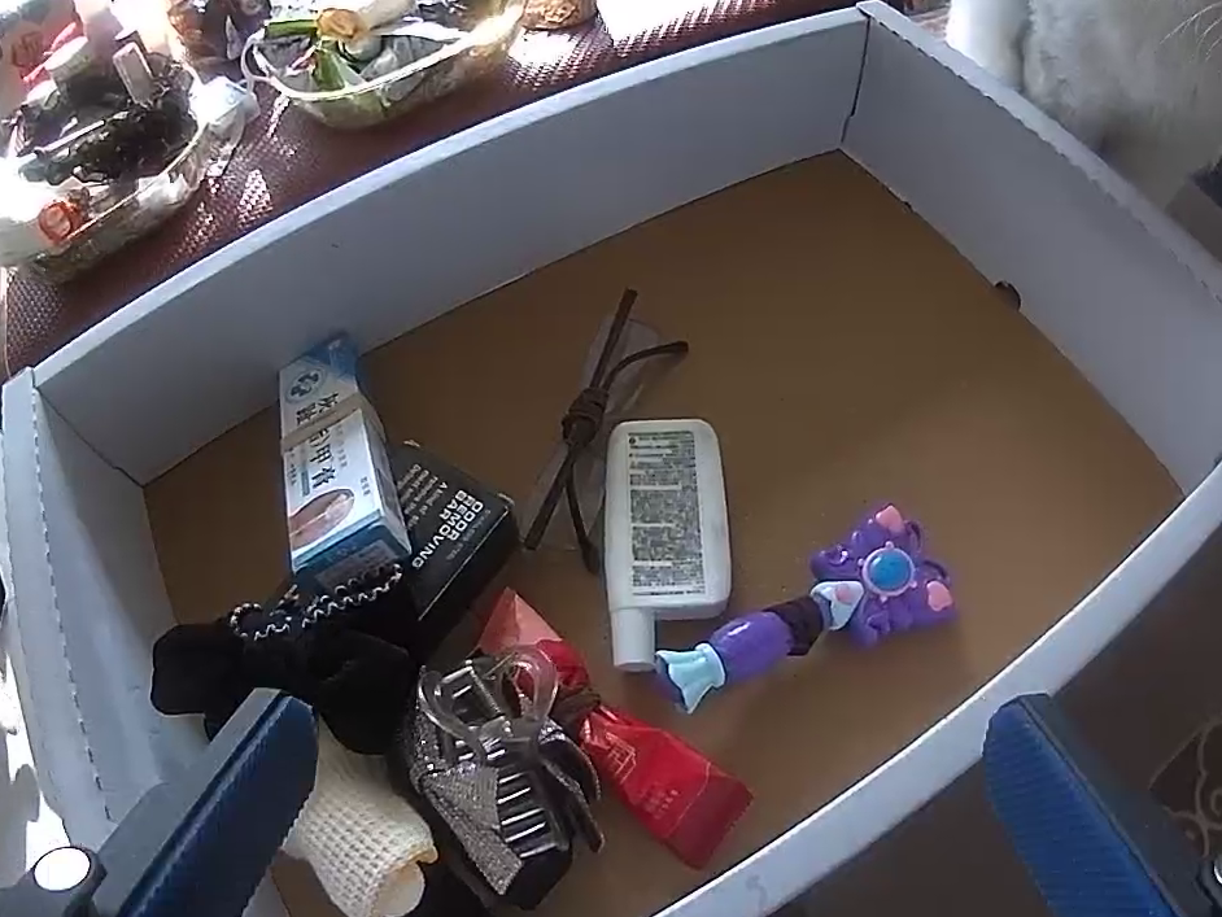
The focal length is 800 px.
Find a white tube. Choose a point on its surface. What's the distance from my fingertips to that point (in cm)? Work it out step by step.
Where the fingertips would meet: at (649, 687), depth ≈ 12.9 cm
White tube: at (667, 519), depth ≈ 32.3 cm
Forward = object depth - fingertip depth = 32.3 - 12.9 = 19.4 cm
Right of the fingertips ≈ 0.9 cm
Down from the fingertips ≈ -1.5 cm
Straight-line distance = sqrt(forward^2 + right^2 + down^2) = sqrt(19.4^2 + 0.9^2 + (-1.5)^2) = 19.5 cm
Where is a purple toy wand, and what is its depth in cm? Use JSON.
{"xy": [814, 603], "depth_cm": 29.5}
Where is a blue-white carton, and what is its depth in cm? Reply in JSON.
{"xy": [334, 474], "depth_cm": 29.0}
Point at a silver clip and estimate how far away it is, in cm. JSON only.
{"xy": [489, 785], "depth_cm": 23.0}
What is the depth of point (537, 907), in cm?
26.3
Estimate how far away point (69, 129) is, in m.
0.56
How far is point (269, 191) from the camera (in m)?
0.58
